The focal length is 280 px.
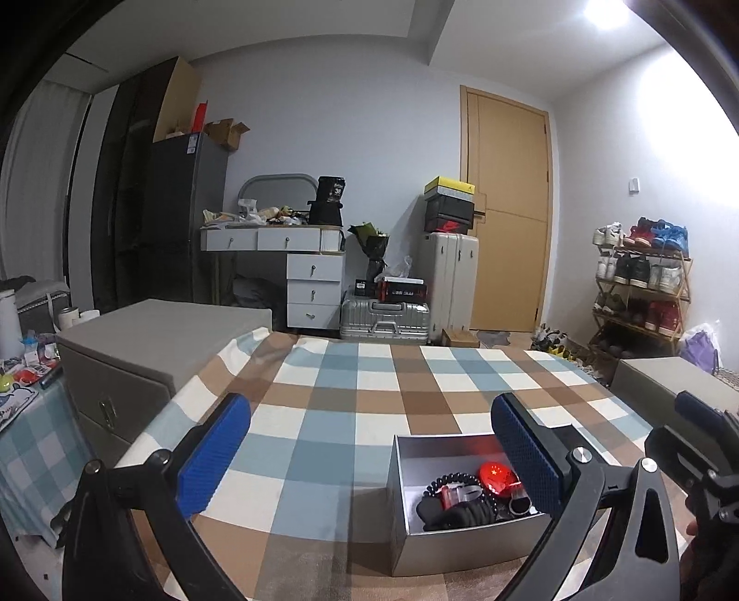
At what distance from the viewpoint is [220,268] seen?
6.065 ft

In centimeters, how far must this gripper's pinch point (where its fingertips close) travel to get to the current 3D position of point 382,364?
37.5

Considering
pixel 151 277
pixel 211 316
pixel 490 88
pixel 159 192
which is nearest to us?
pixel 211 316

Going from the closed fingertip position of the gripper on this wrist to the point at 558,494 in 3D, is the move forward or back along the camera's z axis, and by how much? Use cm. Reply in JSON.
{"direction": "back", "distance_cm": 7.9}

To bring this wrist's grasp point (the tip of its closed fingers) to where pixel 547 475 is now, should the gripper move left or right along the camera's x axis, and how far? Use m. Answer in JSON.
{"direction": "right", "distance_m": 0.050}

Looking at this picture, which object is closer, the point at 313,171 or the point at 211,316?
the point at 211,316

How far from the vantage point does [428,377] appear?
455 mm

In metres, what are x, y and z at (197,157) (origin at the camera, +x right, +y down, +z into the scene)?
(-1.144, -1.051, 1.411)

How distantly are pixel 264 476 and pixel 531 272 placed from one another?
251.0 centimetres

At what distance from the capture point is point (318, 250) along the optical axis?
64.24 inches

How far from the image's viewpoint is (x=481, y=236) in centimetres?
209.1

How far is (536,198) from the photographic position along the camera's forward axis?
2.000 metres

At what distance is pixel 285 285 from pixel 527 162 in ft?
7.457

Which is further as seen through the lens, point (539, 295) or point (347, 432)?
point (539, 295)

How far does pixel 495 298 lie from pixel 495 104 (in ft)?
5.751

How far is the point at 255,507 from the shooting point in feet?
0.597

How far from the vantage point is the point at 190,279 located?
1.602m

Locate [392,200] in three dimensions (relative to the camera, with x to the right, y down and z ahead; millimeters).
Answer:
(166, -866, 2005)

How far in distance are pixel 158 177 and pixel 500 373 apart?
224.2 centimetres

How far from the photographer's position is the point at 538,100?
1.741 metres

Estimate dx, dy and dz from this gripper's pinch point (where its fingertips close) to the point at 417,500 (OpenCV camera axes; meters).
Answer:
(0.041, 0.124, 0.075)

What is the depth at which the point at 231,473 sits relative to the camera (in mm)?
214

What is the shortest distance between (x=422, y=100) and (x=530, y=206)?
1.258 meters

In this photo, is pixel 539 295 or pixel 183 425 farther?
pixel 539 295

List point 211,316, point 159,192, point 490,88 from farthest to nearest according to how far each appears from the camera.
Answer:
1. point 490,88
2. point 159,192
3. point 211,316

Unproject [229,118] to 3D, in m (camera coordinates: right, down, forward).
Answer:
(-1.111, -1.558, 1.637)

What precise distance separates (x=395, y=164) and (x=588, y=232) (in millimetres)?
1598
